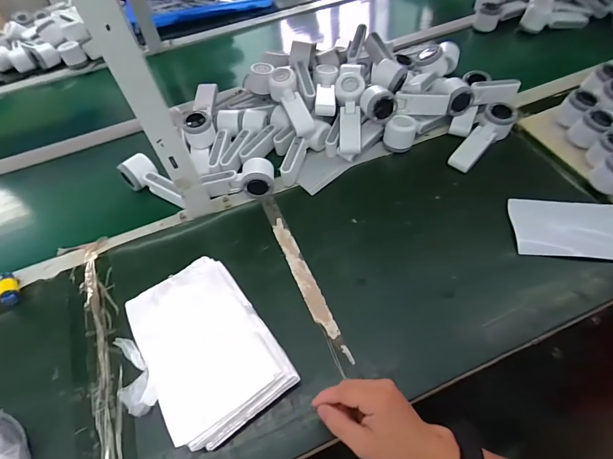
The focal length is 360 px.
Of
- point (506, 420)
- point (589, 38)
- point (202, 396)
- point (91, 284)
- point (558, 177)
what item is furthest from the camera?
point (506, 420)

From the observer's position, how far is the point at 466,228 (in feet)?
2.001

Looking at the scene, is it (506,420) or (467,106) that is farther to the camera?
(506,420)

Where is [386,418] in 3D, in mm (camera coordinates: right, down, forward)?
(82, 193, 365)

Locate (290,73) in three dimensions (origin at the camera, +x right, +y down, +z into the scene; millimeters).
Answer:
(-33, -318, 727)

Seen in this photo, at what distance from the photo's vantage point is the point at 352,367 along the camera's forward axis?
48.7cm

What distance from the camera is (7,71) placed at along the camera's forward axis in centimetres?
100.3

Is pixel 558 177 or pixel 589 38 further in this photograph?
pixel 589 38

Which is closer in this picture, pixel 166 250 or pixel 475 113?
pixel 166 250

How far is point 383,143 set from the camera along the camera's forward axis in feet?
2.343

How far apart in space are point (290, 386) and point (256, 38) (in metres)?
1.405

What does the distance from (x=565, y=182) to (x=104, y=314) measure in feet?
2.640

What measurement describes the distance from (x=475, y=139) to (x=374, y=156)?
0.616 ft

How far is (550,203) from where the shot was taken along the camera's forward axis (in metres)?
0.681

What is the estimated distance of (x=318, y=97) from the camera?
28.26 inches

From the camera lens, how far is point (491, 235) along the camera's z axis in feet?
1.911

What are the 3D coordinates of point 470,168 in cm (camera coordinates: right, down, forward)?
(30.1, -11.2, 65.5)

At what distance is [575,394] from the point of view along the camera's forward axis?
113.2 centimetres

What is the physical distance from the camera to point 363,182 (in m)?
0.679

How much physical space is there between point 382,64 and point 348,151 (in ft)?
0.663

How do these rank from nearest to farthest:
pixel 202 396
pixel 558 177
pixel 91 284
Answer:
pixel 202 396
pixel 91 284
pixel 558 177

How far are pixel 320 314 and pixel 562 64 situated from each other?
44.14 inches

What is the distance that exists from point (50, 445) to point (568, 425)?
1445 millimetres
